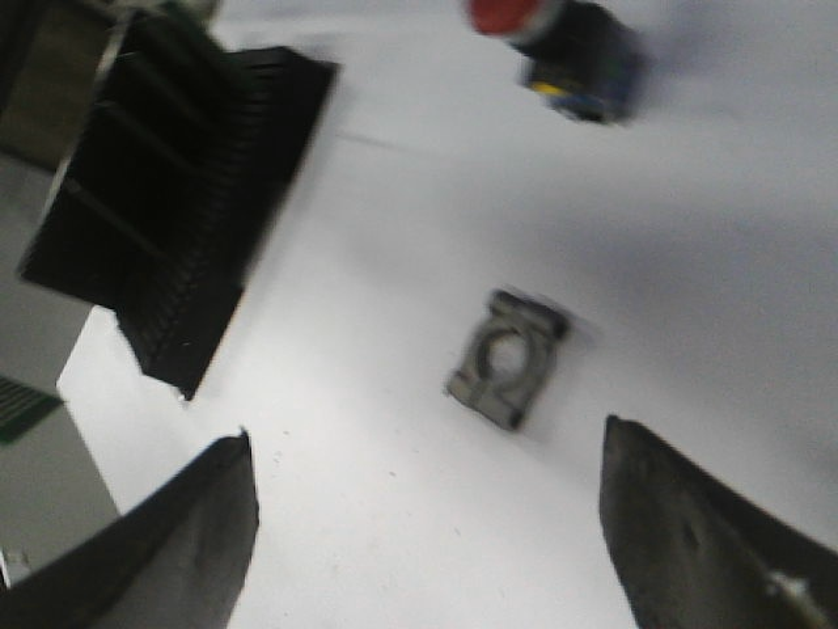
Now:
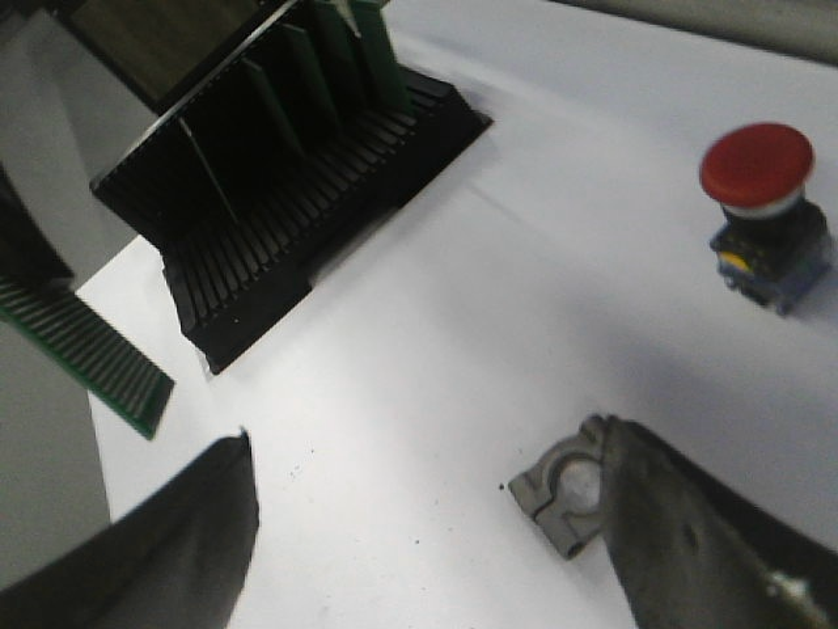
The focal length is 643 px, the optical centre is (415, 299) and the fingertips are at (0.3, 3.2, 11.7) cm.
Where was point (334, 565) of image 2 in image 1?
[332, 526]
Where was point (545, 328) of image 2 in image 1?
[440, 233]
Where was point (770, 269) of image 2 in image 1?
[579, 82]
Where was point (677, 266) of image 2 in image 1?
[526, 123]
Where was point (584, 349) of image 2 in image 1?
[476, 236]
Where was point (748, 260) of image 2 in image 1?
[557, 82]
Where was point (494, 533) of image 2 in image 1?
[451, 438]
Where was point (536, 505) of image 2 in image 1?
[470, 395]
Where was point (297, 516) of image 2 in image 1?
[289, 497]
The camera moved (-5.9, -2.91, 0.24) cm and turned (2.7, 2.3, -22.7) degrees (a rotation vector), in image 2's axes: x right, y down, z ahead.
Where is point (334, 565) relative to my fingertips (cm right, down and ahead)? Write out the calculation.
In image 1: (332, 526)
Lens distortion: small
Corrected for the turn = (332, 526) rotated by (-2.7, -2.3, 22.7) degrees = (215, 506)
Disparity in x = 215 - 334 = -119 px
Pixels from centre = 215 - 415 = -200 px
Depth = (focal length × move right - pixels from centre × move ahead) / disparity = (643 × (-5.9) - (-200) × 0.24) / (-119) = (-3793.7 - (-48)) / (-119) = -3745.7 / (-119) = 31.5 cm
Right of the camera = (x - centre x) × depth / focal length = (334 - 415) × 31.5 / 643 = -4.0 cm
Down from the camera = (y - centre y) × depth / focal length = (565 - 299) × 31.5 / 643 = 13.0 cm
Offset = (right, down, depth) - fingertips = (-4.0, 13.0, 31.5) - (0.3, 3.2, 11.7) = (-4.3, 9.8, 19.8) cm
Between the fingers? no
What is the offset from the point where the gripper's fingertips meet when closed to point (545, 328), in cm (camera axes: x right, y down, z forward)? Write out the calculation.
In image 1: (440, 233)
Lens distortion: small
Corrected for the turn = (440, 233) rotated by (-2.7, -2.3, 22.7) degrees = (432, 272)
Disparity in x = 432 - 545 = -113 px
Pixels from centre = 432 - 415 = 17 px
Depth = (focal length × move right - pixels from centre × move ahead) / disparity = (643 × (-5.9) - 17 × 0.24) / (-113) = (-3793.7 - 4.08) / (-113) = -3797.78 / (-113) = 33.6 cm
Right of the camera = (x - centre x) × depth / focal length = (545 - 415) × 33.6 / 643 = 6.8 cm
Down from the camera = (y - centre y) × depth / focal length = (328 - 299) × 33.6 / 643 = 1.5 cm
Offset = (right, down, depth) - fingertips = (6.8, 1.5, 33.6) - (0.3, 3.2, 11.7) = (6.5, -1.7, 21.9) cm
Between the fingers? no
